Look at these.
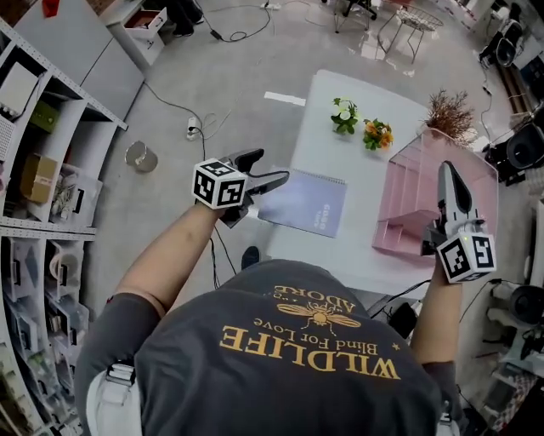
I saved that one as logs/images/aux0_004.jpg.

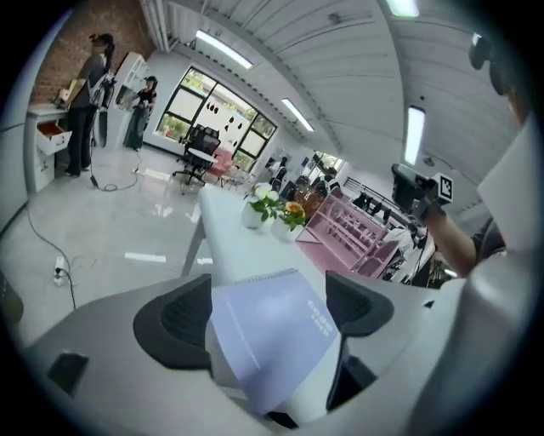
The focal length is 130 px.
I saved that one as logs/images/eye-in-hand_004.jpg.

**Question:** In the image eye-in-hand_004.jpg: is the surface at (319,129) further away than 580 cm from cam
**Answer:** No

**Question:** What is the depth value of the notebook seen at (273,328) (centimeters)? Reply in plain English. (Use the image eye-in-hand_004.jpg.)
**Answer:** The notebook seen at (273,328) is at a depth of 15.5 cm.

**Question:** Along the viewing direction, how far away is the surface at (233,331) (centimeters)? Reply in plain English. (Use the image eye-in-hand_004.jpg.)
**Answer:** The surface at (233,331) is at a depth of 12.8 cm.

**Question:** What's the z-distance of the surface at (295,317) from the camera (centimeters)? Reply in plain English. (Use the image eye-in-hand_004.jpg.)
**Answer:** In camera coordinates, the surface at (295,317) has a depth of 18.9 cm.

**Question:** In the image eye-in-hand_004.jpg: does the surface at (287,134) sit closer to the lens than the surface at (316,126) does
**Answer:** No

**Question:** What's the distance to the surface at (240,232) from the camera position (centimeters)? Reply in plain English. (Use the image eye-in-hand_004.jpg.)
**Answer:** The camera is separated from the surface at (240,232) by 35.2 cm.

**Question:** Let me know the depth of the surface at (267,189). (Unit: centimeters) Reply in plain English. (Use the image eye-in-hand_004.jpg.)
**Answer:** The estimated depth of the surface at (267,189) from the camera is 36.1 cm.

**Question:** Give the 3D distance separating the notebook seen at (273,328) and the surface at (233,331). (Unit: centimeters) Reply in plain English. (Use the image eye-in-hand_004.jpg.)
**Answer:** The 3D distance between the notebook seen at (273,328) and the surface at (233,331) comes to 6.2 cm.

